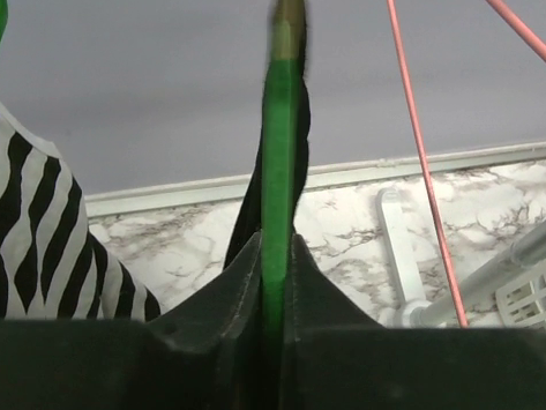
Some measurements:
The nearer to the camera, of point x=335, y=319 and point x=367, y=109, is point x=335, y=319.
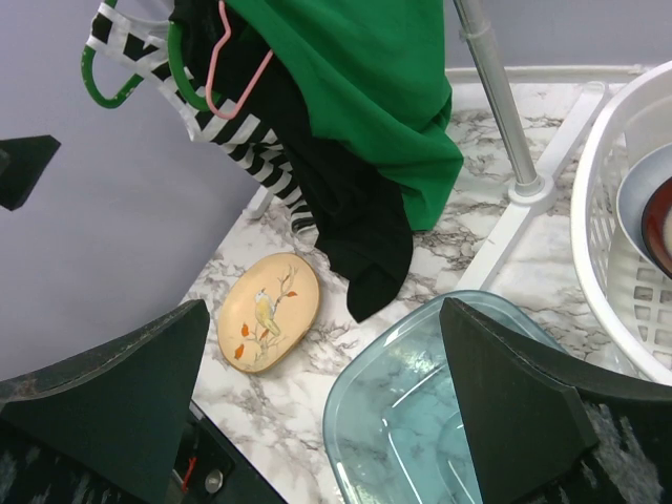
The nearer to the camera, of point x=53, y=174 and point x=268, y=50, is point x=268, y=50.
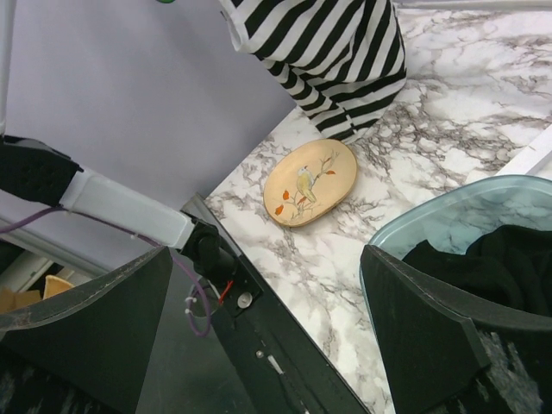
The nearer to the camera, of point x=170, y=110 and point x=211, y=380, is point x=211, y=380.
